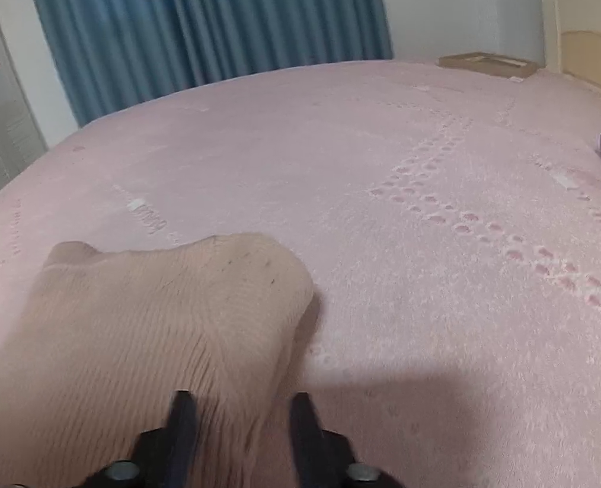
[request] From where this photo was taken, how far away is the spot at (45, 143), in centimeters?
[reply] 204.5 centimeters.
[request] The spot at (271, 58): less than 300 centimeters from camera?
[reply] Yes.
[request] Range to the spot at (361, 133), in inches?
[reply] I'd say 21.1 inches.
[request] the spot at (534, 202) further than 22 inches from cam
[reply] No.
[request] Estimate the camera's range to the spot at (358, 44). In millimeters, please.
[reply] I'd estimate 1814 millimeters.
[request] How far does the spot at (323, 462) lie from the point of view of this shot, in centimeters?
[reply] It's about 7.7 centimeters away.
